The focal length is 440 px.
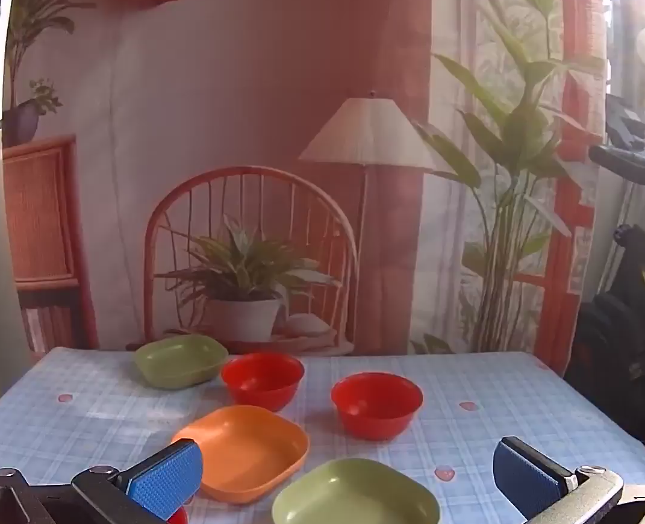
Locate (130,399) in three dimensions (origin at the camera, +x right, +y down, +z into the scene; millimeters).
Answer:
(-295, 198, 619)

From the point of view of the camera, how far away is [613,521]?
6.8 centimetres

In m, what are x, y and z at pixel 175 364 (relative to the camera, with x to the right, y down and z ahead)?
(-0.250, 0.166, 0.722)

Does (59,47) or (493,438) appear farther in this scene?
(59,47)

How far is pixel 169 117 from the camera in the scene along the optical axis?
2.513ft

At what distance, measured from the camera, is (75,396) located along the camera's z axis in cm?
61.3

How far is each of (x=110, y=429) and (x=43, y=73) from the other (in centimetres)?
69.7

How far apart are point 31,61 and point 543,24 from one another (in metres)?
1.011

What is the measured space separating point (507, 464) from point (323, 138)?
73.3 centimetres

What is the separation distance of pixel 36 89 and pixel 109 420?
26.11 inches

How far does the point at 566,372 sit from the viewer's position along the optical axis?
99.3cm

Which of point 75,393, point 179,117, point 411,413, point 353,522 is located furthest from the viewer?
point 179,117

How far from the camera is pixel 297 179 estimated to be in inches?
31.66

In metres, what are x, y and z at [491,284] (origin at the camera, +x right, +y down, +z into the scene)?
(0.340, 0.039, 0.868)

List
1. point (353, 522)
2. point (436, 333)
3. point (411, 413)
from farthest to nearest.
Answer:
point (436, 333)
point (411, 413)
point (353, 522)

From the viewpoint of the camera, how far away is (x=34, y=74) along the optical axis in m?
0.720

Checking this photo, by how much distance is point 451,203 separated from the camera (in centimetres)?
82.7

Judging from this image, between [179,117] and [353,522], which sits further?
[179,117]

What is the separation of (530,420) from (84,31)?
40.71 inches

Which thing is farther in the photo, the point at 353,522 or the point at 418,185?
the point at 418,185

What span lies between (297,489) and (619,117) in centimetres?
97.6

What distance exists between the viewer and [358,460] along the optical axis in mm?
453

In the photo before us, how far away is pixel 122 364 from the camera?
2.370ft
